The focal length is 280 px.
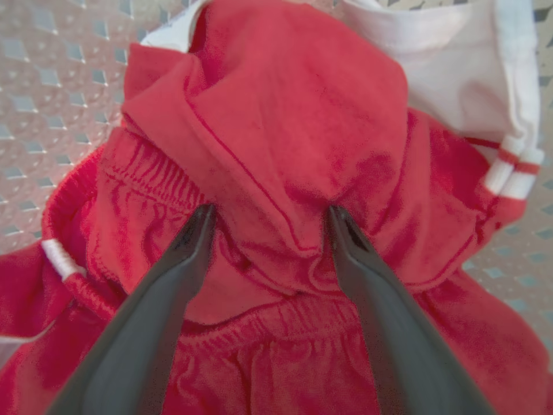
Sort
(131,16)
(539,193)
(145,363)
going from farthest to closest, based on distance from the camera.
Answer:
(539,193)
(131,16)
(145,363)

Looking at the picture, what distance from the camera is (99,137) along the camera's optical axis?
125mm

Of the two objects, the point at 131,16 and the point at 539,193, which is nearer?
the point at 131,16

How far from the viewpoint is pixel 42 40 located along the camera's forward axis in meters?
0.081

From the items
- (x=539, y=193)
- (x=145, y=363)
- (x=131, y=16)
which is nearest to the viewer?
(x=145, y=363)

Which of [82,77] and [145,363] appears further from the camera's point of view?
[82,77]

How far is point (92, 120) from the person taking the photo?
11.6cm

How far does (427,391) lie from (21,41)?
0.448 ft

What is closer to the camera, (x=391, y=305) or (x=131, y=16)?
(x=391, y=305)

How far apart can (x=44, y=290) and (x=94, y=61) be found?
9.6cm

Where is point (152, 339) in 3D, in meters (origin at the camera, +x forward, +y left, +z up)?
(0.062, 0.027, -0.029)

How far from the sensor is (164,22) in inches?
4.46

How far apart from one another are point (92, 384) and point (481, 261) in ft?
0.579

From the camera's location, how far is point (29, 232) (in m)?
0.116

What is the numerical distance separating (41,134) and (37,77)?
0.87 inches

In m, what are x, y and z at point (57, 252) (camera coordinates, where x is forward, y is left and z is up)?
(0.113, 0.092, -0.019)

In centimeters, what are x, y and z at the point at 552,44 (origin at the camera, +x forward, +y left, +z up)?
(10.5, -10.7, 6.3)

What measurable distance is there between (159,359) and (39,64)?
98 millimetres

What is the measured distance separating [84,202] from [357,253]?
0.123 m

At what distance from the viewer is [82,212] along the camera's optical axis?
12.5cm

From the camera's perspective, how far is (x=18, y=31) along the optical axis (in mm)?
74

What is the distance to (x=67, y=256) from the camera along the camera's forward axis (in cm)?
11.5

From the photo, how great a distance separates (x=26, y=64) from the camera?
8.1 centimetres
